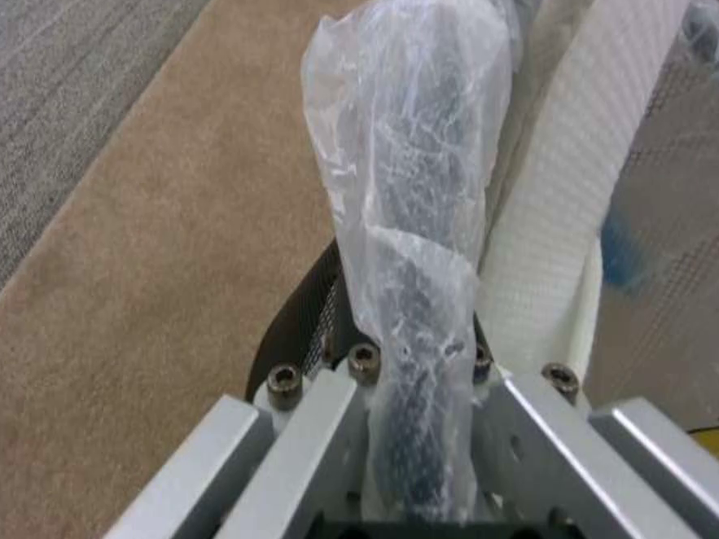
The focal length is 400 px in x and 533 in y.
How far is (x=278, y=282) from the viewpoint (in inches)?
18.18

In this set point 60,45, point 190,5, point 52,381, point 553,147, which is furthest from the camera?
point 190,5

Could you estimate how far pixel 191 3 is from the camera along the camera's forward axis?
699mm

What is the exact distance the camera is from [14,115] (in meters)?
0.482

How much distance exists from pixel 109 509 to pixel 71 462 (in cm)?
4.6

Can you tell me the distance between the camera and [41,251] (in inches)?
15.93

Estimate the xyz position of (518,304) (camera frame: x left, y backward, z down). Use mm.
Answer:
(-55, -138, 9)

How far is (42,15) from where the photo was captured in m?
0.582

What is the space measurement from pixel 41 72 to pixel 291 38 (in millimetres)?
385

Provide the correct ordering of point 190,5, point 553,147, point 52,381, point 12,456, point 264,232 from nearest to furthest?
1. point 553,147
2. point 12,456
3. point 52,381
4. point 264,232
5. point 190,5

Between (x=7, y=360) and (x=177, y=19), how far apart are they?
19.50 inches

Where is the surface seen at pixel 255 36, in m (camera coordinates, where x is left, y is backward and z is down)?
(0.187, -0.700, -0.314)

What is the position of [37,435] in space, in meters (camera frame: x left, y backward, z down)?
(0.272, -0.328, 0.105)

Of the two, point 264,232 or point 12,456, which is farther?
point 264,232

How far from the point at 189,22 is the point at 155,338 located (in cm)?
47.2

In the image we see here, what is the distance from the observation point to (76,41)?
1.883 ft

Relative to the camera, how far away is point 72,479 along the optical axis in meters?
0.319

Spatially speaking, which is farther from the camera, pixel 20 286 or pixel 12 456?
pixel 20 286

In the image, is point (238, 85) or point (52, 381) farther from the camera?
point (238, 85)

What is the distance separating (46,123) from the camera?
0.489m

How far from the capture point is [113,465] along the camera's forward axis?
332mm

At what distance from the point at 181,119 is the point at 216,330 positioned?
270mm

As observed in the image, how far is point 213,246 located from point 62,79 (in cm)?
30.2
